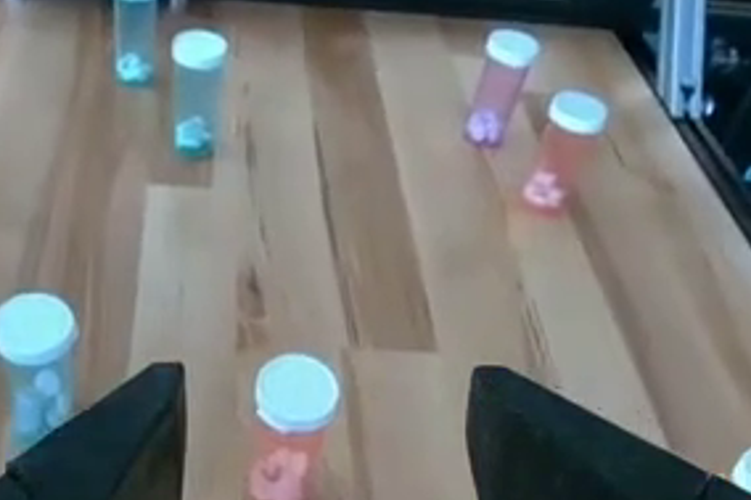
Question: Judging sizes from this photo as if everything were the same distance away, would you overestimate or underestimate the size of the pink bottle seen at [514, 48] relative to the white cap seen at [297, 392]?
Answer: underestimate

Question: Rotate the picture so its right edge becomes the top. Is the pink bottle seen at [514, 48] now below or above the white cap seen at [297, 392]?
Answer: above

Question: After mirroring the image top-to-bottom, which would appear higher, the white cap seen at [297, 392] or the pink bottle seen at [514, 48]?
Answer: the white cap

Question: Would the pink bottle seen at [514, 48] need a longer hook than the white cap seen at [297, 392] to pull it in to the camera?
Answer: yes

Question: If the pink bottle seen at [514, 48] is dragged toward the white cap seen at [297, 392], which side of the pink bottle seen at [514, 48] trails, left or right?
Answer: right

